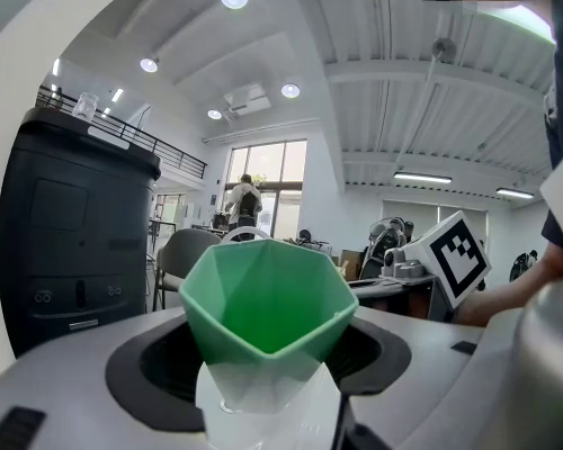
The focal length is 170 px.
I want to know how far point [215, 91] is from the camera. Give it in meters. Leave out the unit.
4.21
I want to know how far point [196, 110] is from the camera. Give it in meters. Leave out the unit.
5.17
I want to know how far point [287, 234] is from the camera. Give it in meters. Leave out the unit.
5.41
I want to know how far point [313, 169] is from the camera. Give it in meters. Leave out the unit.
5.01
